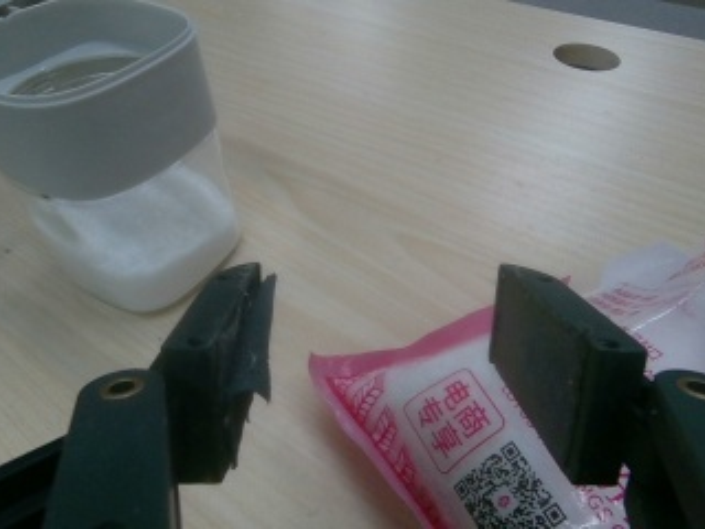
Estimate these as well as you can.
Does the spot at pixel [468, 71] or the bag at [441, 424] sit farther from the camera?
spot at pixel [468, 71]

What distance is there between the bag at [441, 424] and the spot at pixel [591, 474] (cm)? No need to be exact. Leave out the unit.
7

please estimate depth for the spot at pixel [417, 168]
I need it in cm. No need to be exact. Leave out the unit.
29

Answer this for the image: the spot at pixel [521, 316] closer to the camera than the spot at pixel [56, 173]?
yes

